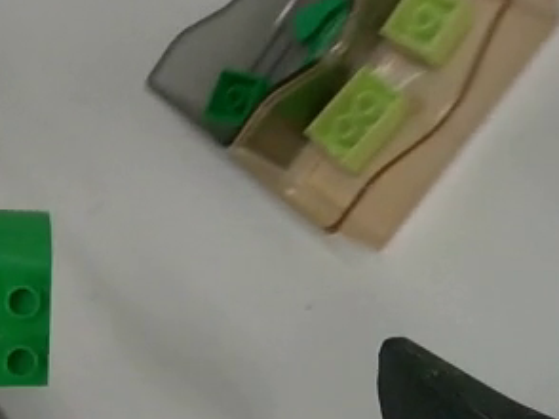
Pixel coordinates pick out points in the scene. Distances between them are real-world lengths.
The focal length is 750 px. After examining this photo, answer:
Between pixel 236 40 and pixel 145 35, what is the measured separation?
0.107 m

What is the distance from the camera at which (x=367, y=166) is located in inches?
16.78

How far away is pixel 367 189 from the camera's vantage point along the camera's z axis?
1.173 ft

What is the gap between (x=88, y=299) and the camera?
1.671ft

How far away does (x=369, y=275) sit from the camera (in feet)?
1.359

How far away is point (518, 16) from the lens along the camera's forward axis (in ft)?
1.203

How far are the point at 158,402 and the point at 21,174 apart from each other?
0.749 ft

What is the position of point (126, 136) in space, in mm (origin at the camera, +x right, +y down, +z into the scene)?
(-109, -52, 531)

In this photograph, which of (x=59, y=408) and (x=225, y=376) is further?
(x=59, y=408)

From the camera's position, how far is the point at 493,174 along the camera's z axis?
0.396 meters

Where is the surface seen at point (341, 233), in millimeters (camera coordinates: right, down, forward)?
(34, 14, 428)

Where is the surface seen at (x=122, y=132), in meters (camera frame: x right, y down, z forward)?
(-0.113, -0.055, 0.533)

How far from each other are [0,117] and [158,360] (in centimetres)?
27.1

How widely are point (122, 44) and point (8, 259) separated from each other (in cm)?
38.9

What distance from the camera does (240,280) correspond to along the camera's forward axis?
0.453 meters

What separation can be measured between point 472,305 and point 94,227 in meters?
0.268

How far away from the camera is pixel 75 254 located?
52.6 centimetres

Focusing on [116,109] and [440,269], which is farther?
[116,109]

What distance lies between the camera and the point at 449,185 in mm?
407

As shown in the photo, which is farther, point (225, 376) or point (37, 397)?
point (37, 397)

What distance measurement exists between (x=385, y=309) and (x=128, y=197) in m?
0.204

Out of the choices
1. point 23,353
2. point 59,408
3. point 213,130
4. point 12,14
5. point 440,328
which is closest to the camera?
point 23,353

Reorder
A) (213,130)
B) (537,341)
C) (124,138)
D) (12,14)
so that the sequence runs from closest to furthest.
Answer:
(537,341)
(213,130)
(124,138)
(12,14)
